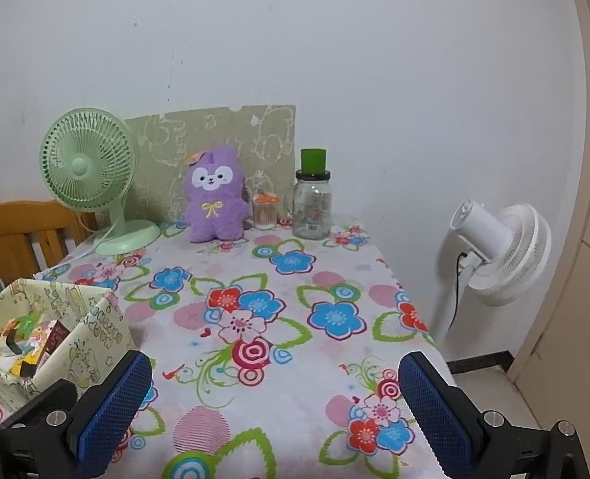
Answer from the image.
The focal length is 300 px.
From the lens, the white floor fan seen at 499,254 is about 63 centimeters away.
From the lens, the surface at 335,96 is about 66 centimeters away.
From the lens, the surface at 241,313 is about 41 centimeters away.
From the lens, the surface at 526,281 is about 54 centimeters away.
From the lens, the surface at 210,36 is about 58 centimeters away.
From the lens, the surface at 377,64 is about 63 centimeters away.
